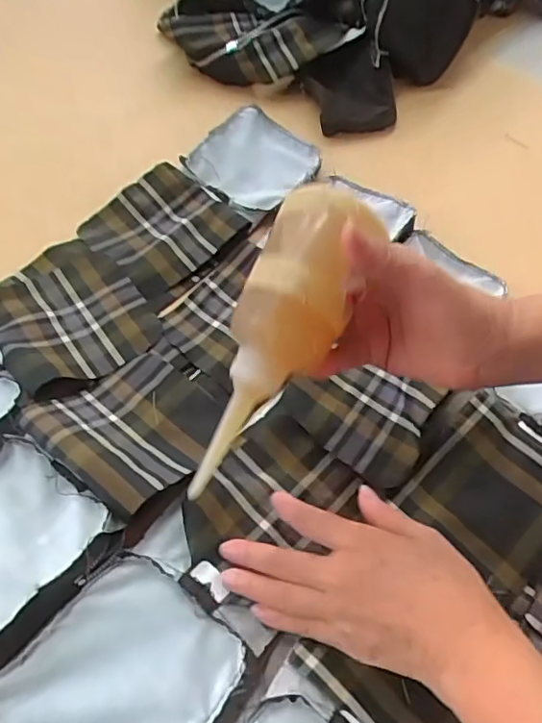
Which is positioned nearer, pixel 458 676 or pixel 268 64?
pixel 458 676

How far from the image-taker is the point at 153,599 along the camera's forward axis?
0.372 meters

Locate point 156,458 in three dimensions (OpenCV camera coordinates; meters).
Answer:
(-0.086, 0.072, 0.419)

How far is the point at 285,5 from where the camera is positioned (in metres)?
0.674

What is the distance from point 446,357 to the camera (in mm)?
333

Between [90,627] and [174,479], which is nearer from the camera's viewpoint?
[90,627]

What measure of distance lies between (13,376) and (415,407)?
1.029 feet

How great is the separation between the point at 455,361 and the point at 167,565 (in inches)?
9.18

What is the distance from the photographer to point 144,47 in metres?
0.702

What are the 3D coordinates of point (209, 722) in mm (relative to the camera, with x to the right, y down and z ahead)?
(-37, 216, 337)

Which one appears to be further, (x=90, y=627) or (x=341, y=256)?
(x=90, y=627)

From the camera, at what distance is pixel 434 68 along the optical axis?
28.92 inches

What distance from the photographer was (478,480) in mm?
448

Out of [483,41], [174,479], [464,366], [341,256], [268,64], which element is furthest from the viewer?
[483,41]

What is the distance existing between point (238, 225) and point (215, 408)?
20.3cm

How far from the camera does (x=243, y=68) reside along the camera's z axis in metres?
0.679

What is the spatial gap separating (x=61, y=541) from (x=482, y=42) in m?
0.820

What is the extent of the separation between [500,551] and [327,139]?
0.486 meters

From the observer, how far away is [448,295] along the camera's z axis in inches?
11.99

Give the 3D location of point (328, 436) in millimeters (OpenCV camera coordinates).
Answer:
(45, 59, 447)

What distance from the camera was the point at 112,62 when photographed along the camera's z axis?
69.6 centimetres

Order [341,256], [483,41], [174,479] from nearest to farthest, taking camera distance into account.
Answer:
1. [341,256]
2. [174,479]
3. [483,41]

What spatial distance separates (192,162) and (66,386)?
11.07 inches
